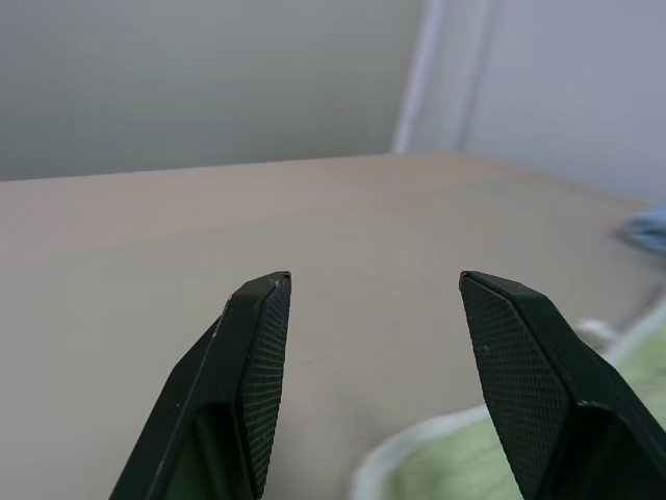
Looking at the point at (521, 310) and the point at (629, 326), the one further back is the point at (629, 326).
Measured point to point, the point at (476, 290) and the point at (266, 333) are 4.8 cm apart.
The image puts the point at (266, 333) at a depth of 7.4 cm.
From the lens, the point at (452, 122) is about 94.8 cm away.
